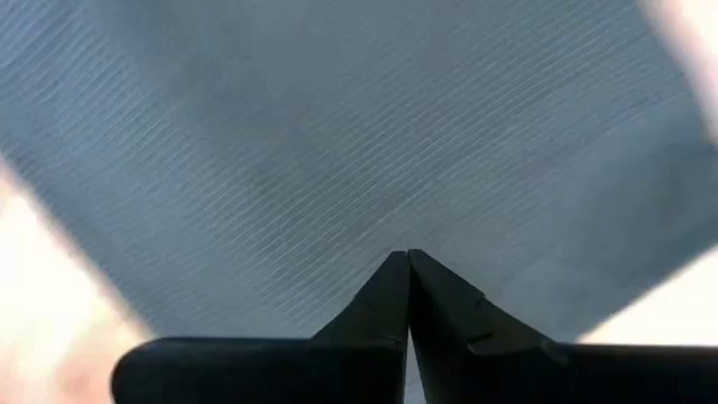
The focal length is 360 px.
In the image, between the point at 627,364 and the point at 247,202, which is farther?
the point at 247,202

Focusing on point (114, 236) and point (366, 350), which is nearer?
point (366, 350)

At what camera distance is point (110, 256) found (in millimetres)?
171

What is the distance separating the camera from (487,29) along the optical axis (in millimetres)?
167

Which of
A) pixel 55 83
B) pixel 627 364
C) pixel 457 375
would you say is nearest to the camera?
pixel 627 364

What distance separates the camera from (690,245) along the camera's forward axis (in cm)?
18.0

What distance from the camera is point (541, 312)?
0.606 ft

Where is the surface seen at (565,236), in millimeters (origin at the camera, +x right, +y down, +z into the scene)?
(101, 15, 179)

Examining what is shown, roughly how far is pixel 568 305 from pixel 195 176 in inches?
7.68

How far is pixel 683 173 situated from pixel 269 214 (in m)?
0.202

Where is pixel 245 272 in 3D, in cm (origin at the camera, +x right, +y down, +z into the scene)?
(-5.7, 3.2, 17.6)

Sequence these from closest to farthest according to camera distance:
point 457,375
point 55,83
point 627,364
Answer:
point 627,364 → point 457,375 → point 55,83

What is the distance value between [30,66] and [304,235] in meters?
0.142

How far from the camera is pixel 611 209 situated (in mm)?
177

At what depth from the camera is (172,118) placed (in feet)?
0.545

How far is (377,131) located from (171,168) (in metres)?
0.098

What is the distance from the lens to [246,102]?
167 millimetres

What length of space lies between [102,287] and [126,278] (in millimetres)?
12

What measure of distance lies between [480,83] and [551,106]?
0.035 m

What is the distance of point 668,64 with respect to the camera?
17.0cm

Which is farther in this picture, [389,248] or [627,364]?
[389,248]

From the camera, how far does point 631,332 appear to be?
0.187m

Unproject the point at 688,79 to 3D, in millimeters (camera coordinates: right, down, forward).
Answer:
(155, -60, 171)
